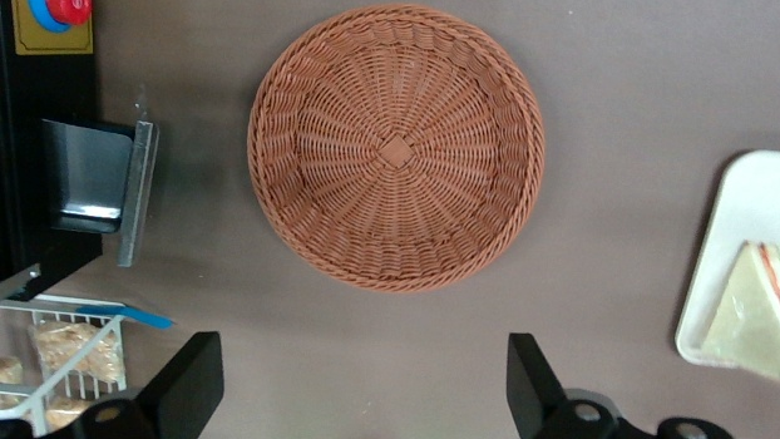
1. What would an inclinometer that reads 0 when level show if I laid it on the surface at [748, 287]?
Around 12°.
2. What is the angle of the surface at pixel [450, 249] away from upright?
Around 38°.
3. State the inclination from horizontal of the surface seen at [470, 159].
Around 0°.
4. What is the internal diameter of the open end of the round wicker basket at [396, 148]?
Around 10.8 inches.
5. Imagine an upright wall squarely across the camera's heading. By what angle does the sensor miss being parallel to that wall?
Around 67°.
